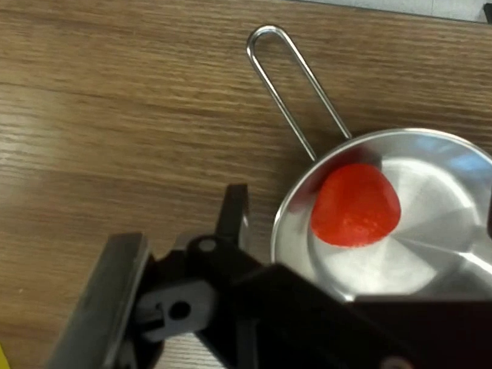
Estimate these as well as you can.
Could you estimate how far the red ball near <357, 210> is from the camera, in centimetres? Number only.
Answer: 21.3
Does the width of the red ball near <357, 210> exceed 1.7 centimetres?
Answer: yep
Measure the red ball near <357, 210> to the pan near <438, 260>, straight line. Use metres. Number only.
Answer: 0.075
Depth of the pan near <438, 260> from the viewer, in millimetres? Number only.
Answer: 253
